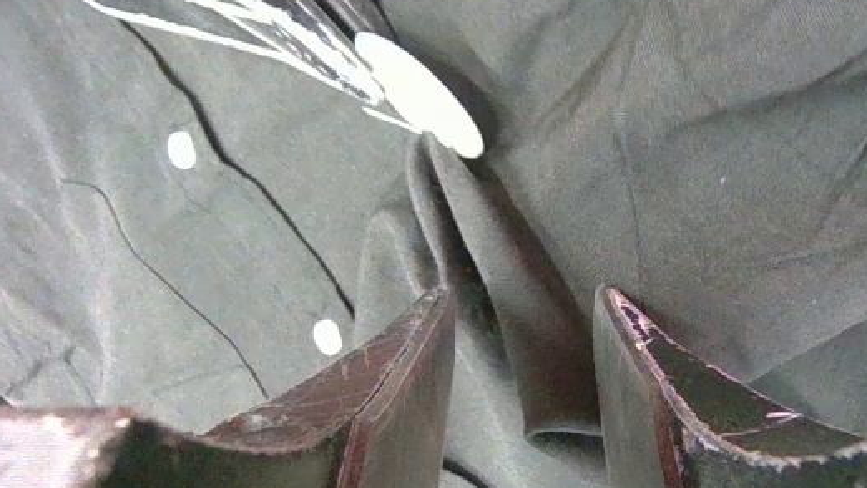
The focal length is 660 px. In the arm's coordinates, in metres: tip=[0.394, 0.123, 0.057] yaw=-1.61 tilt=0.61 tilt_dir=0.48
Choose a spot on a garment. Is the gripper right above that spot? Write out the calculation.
Garment: at (759, 115)
Going straight down, the gripper lands at: (535, 285)
Gap right in the image: about 0.046 m
Gap up in the image: about 0.044 m
Image right, in the arm's axes = (cos(yaw), sin(yaw)) = (cos(-1.61), sin(-1.61)) = (-0.039, -0.999)
Image up, in the arm's axes = (-sin(yaw), cos(yaw)) = (0.999, -0.039)
Move = gap right * image right + gap up * image up = 0.046 * (-0.039, -0.999) + 0.044 * (0.999, -0.039) = (0.042, -0.048) m
New position = tip + move = (0.394, 0.123) + (0.042, -0.048) = (0.436, 0.075) m
Distance to move = sqrt(0.042^2 + (-0.048)^2) = 0.064 m
Lined up (within 0.02 m)? 0.064 >= 0.02, so no
